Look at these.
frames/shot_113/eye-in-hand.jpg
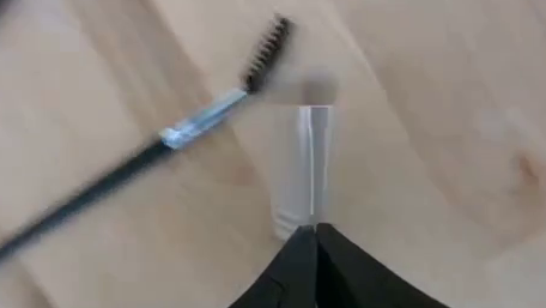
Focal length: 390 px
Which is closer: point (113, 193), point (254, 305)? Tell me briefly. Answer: It looks like point (254, 305) is nearer.
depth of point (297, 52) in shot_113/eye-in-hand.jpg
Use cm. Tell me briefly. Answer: Somewhere near 12.2 centimeters.
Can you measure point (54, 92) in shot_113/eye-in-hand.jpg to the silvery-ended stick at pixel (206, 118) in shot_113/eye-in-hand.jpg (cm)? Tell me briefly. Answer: Around 5.4 centimeters.
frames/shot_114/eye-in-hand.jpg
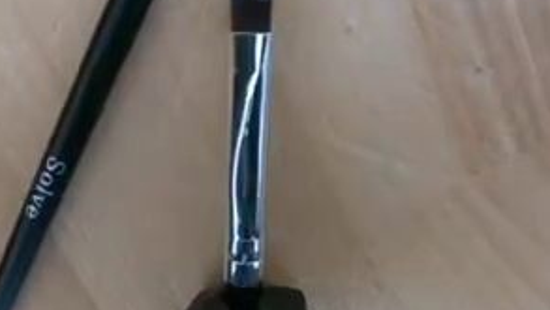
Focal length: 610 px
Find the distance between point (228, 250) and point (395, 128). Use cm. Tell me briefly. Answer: Straight line: 3.2 centimeters.
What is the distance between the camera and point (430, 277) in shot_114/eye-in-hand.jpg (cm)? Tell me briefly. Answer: Maybe 10.3 centimeters.
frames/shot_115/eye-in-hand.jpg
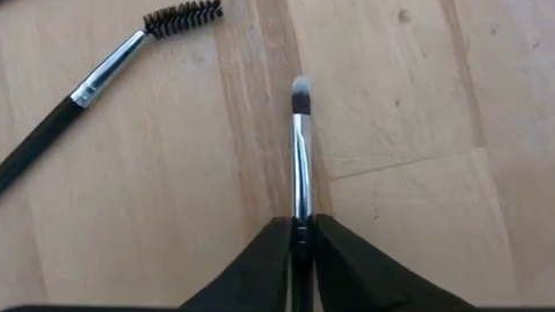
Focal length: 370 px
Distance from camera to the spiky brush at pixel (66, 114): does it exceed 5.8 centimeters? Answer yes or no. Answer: yes
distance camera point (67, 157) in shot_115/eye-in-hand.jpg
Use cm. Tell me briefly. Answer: It's 11.2 centimeters away.
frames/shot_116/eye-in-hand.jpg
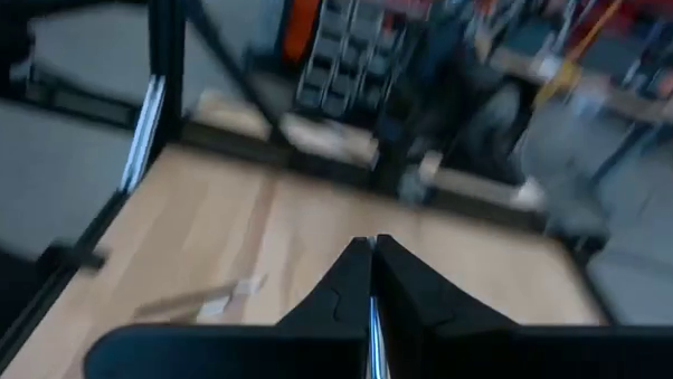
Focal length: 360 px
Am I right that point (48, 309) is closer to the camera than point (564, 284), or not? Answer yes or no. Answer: yes
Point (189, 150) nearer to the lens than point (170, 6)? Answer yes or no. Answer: no
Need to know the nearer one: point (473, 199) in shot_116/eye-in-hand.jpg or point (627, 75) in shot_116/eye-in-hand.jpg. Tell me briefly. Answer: point (473, 199) in shot_116/eye-in-hand.jpg
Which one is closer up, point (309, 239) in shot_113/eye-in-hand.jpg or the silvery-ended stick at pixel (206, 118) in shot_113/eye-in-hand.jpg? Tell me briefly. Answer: Going with point (309, 239) in shot_113/eye-in-hand.jpg.
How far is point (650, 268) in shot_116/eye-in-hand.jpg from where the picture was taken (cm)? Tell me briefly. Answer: 204.8 centimeters or so.
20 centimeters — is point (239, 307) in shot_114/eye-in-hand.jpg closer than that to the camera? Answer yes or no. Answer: yes
